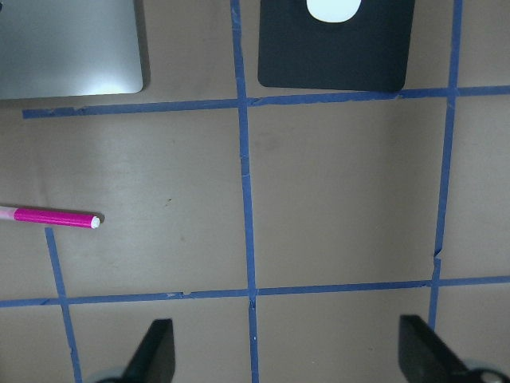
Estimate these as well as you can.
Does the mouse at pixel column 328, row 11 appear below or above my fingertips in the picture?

The mouse at pixel column 328, row 11 appears above the fingertips in the picture.

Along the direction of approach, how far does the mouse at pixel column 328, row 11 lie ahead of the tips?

Around 24.7 centimeters forward.

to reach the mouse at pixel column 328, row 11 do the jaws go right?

Yes

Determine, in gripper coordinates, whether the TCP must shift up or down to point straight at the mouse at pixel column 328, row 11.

Go up.

